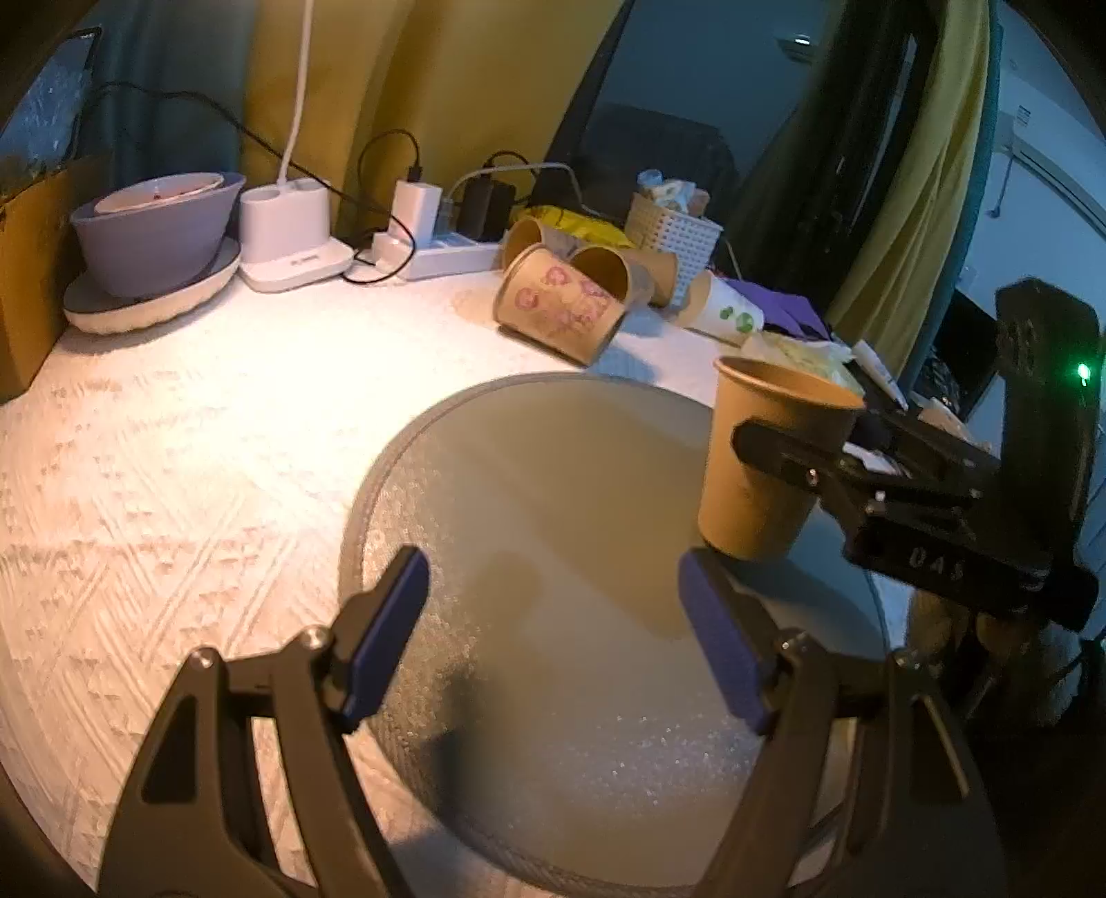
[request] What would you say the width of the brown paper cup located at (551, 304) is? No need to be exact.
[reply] Approximately 0.06 m
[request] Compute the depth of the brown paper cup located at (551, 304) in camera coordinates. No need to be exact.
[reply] Approximately 0.28 m
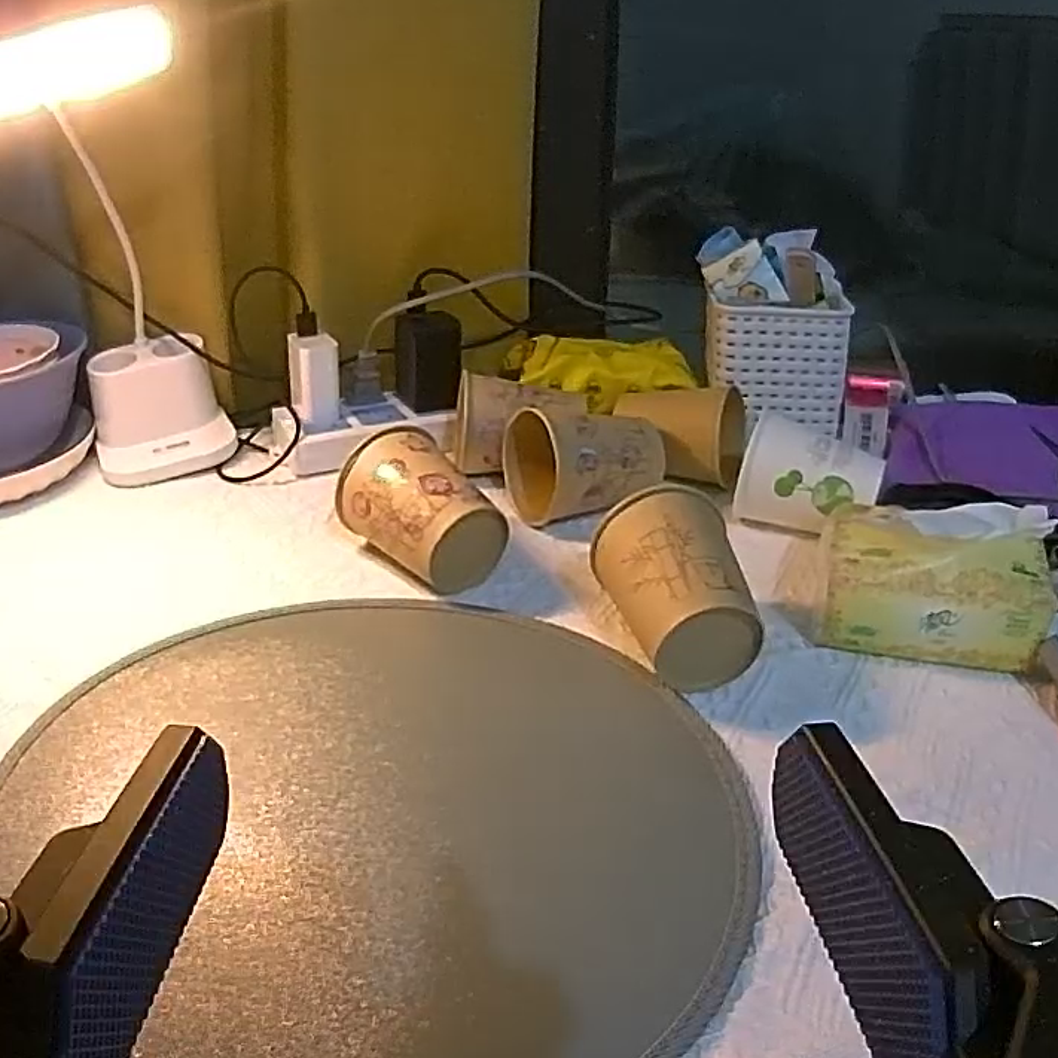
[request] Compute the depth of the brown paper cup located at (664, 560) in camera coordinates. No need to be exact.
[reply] Approximately 0.42 m
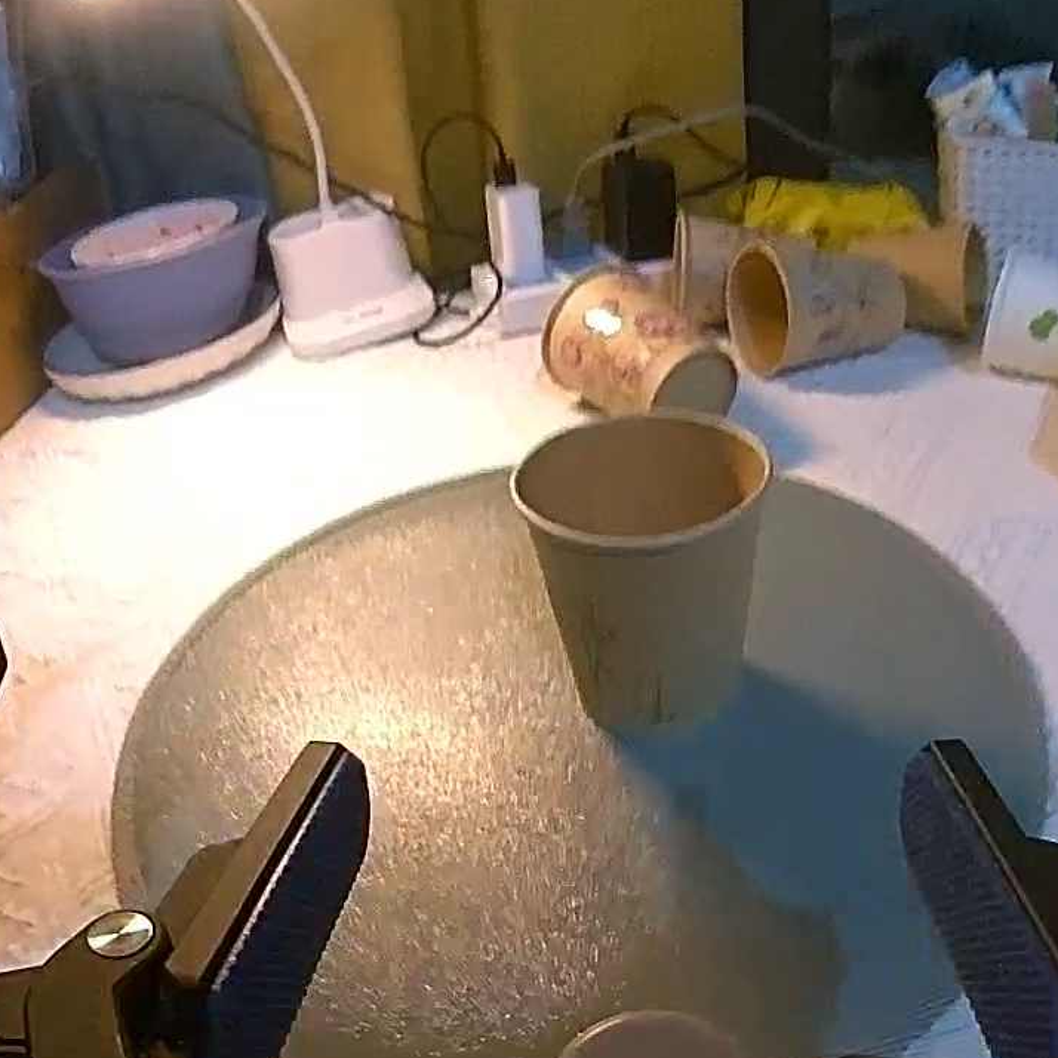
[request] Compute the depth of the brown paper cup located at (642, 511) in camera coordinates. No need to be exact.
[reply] Approximately 0.29 m
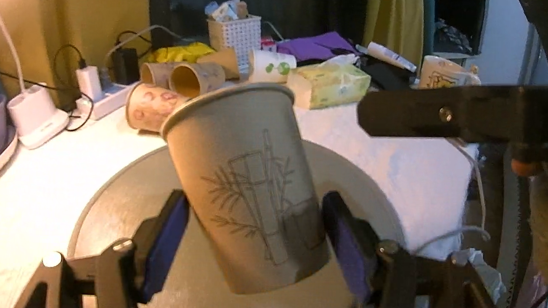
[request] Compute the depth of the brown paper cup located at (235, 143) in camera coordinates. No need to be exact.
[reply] Approximately 0.10 m
